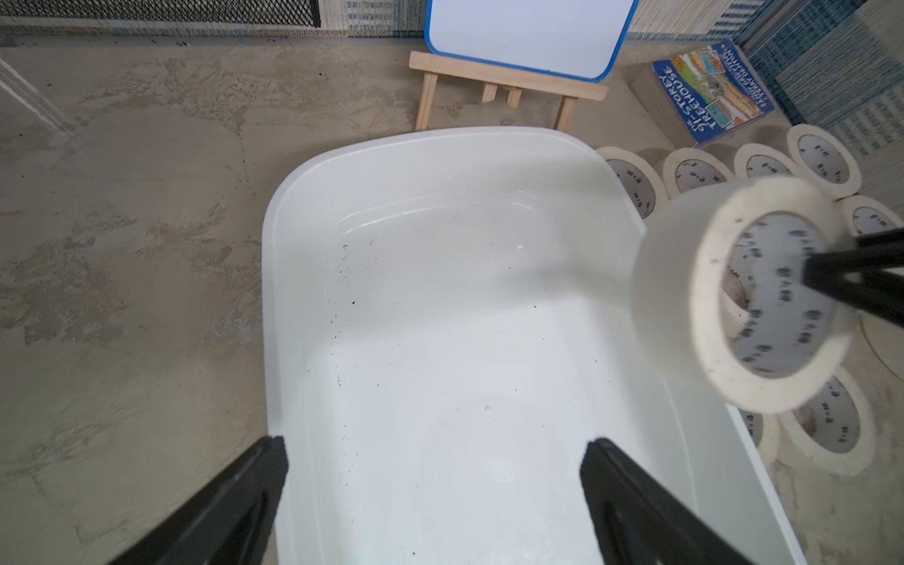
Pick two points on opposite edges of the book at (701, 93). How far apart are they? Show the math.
True span ~ 14.2 cm
Edges: (683, 54), (721, 135)
Apparent span = sqrt((721 - 683)**2 + (135 - 54)**2) = 89 px
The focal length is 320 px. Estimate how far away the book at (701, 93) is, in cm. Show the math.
Distance = focal length * true span / apparent span = 320 * 14.2 / 89 = 51.1 cm
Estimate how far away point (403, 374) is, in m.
0.296
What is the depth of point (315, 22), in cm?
32.2
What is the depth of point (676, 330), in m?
0.152
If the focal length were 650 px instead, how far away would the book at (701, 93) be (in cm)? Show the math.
Distance = focal length * true span / apparent span = 650 * 14.2 / 89 = 103.7 cm
